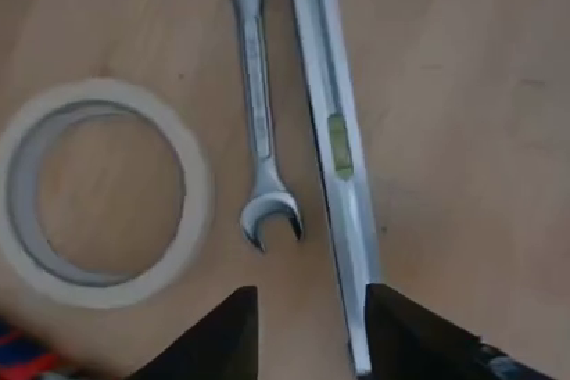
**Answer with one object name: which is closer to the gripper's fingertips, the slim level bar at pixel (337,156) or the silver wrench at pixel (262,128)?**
the slim level bar

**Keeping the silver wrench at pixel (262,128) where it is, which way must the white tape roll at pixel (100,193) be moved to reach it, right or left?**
right

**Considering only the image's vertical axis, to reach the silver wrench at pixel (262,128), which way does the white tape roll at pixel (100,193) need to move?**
up

